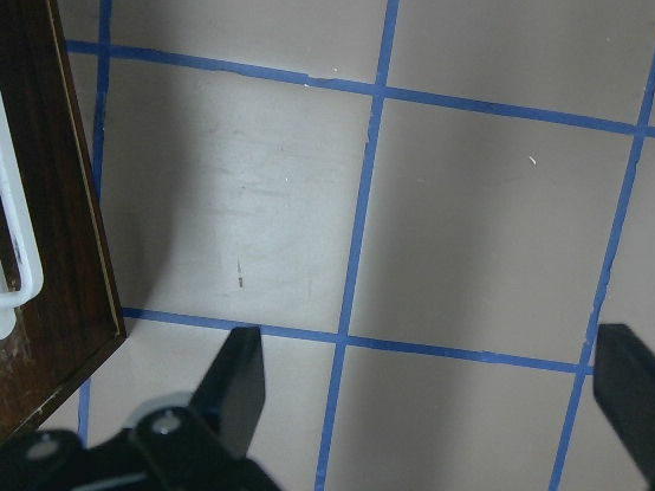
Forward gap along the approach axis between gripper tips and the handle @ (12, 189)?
Along where the gripper points, the separation between its tips and the handle @ (12, 189) is 168 millimetres.

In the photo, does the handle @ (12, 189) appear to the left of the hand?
yes

